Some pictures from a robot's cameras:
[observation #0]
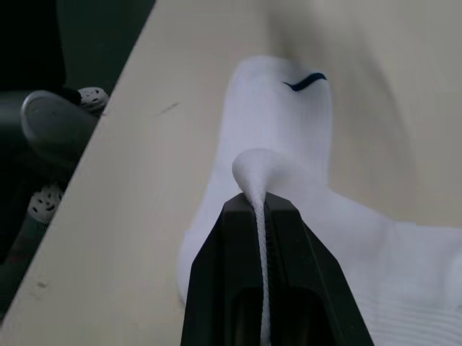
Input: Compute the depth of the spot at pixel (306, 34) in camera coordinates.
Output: about 26.2 cm
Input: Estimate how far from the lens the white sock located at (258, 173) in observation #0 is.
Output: about 10.2 cm
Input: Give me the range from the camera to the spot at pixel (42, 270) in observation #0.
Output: about 13.8 cm
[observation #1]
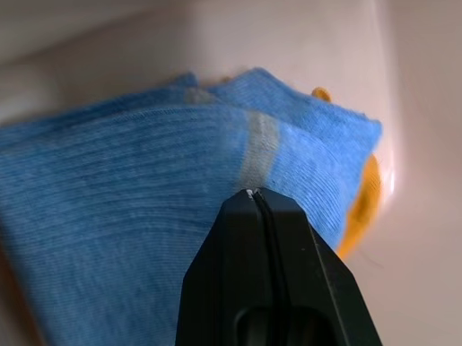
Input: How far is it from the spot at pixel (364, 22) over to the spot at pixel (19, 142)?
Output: about 17.7 cm
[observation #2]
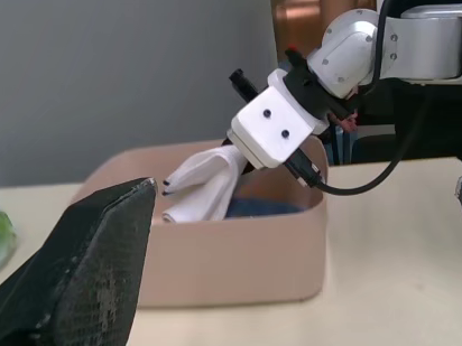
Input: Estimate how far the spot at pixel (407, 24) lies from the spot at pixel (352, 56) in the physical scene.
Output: about 4.4 cm
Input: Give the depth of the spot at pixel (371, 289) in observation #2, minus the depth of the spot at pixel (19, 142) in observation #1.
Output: 29.5 cm
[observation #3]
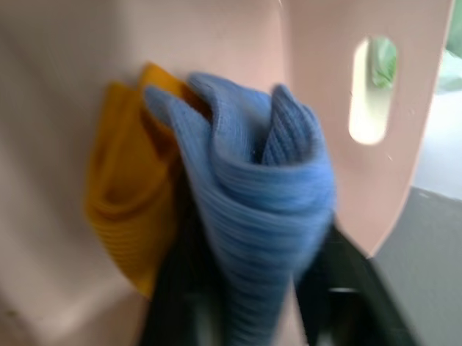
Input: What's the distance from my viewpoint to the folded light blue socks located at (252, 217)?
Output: about 5.6 cm
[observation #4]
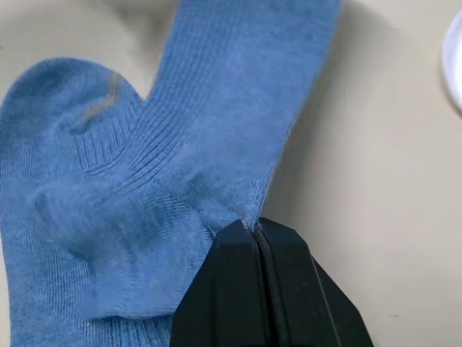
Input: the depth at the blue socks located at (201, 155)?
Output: about 11.9 cm
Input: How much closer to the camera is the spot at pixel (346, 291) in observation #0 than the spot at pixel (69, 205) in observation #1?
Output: 3.7 cm
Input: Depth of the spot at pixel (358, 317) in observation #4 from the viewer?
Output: about 6.3 cm
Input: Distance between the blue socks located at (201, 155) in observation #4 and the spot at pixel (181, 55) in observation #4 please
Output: about 5.1 cm
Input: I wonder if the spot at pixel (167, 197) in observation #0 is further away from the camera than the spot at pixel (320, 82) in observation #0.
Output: no
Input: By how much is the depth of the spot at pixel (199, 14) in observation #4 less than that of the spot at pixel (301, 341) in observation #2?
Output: 20.4 cm
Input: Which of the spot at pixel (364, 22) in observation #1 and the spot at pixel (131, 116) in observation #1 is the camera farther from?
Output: the spot at pixel (364, 22) in observation #1
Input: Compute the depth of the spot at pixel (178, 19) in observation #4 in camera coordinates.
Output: about 15.7 cm
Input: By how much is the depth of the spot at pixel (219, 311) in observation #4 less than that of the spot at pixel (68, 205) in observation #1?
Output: 3.7 cm
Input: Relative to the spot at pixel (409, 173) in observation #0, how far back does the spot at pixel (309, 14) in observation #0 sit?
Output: about 8.0 cm
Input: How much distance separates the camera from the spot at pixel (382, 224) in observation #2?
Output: about 46.5 cm
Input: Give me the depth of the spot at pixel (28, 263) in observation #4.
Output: about 13.6 cm
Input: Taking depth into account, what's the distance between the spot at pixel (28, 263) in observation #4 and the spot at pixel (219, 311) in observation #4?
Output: about 10.6 cm
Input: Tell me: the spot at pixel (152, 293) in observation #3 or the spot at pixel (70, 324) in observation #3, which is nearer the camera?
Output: the spot at pixel (152, 293) in observation #3
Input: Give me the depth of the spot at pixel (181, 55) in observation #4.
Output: about 14.8 cm
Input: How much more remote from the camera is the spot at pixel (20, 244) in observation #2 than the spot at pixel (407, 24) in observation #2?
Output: about 29.0 cm
